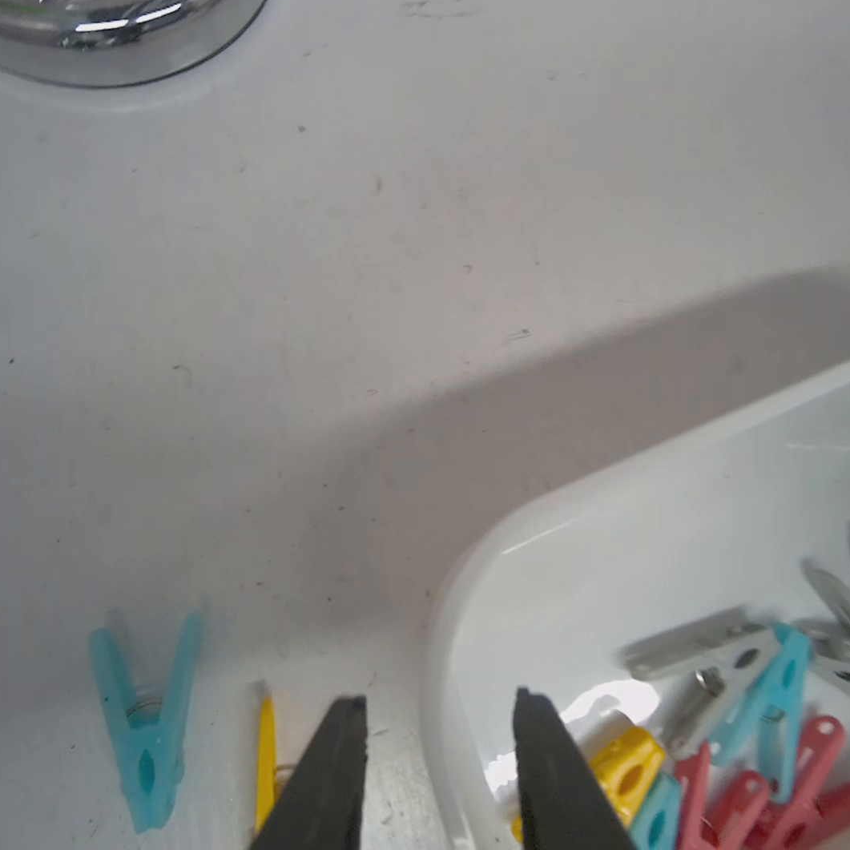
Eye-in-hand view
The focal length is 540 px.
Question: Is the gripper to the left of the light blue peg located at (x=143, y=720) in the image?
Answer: No.

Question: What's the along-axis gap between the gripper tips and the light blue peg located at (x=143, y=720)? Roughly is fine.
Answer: 4 cm.

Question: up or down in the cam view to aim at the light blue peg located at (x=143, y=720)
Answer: Down.

